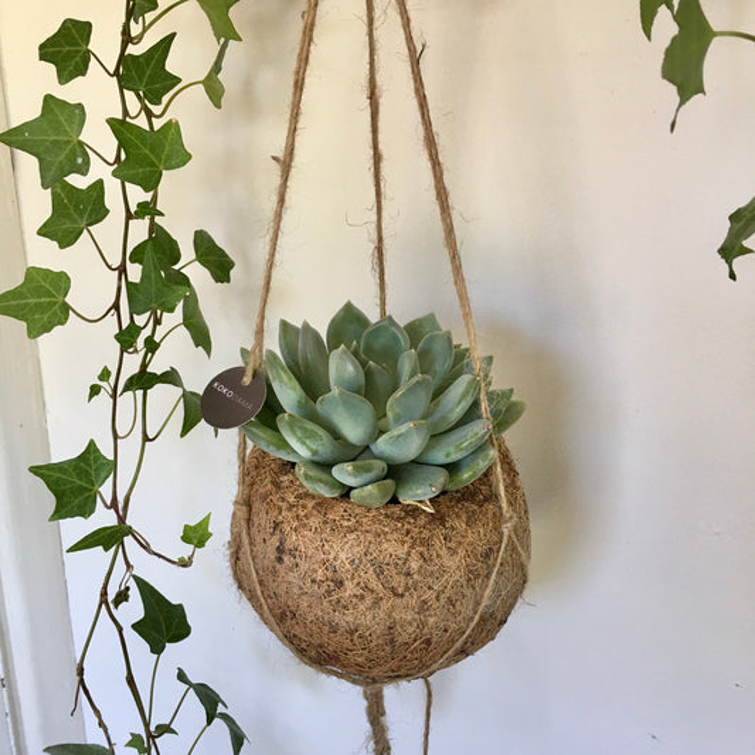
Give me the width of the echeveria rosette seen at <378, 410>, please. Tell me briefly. Approximately 12.0cm.
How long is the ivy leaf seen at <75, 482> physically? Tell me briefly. Best guess, 4.6cm.
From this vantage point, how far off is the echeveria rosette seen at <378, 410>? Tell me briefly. Depth: 63.1cm.
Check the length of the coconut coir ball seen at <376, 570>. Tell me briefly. Around 14.1cm, longest side.
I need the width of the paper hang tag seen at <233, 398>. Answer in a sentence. I'd say 3.6cm.
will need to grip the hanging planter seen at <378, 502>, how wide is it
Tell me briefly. 14.0cm or so.
